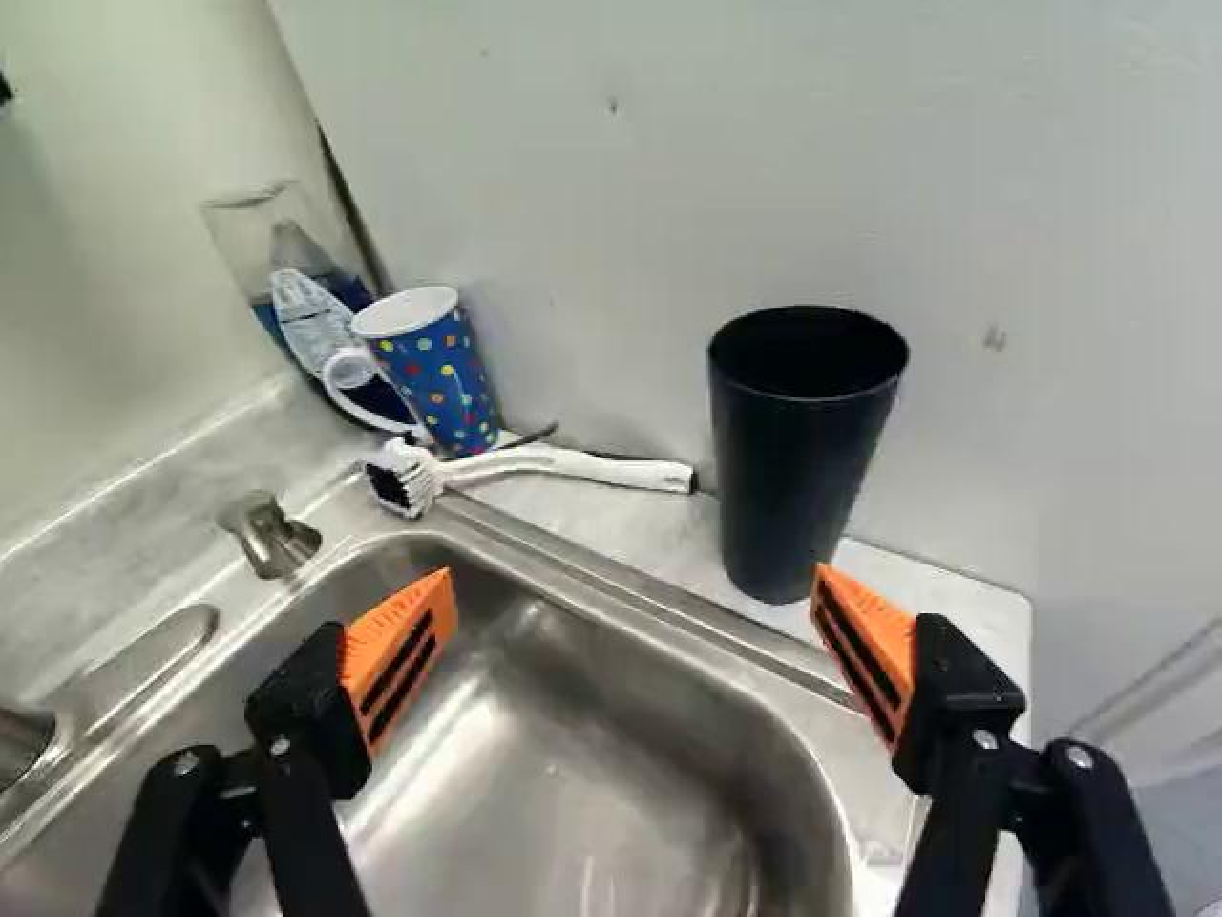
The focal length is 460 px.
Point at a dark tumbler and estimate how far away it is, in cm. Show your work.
Location: (804, 377)
Opposite edges: (725, 567), (826, 309)
Apparent size = √((826 − 725)² + (567 − 309)²) = 277 px
Actual size ≈ 16.7 cm
Distance = focal length × actual size / apparent size = 460 × 16.7 / 277 = 27.7 cm
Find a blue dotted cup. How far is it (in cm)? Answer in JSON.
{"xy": [417, 339], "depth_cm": 35.8}
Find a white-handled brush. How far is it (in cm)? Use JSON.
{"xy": [409, 476], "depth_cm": 38.1}
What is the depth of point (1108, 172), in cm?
16.0
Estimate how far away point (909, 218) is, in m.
0.20
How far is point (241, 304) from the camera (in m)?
0.40
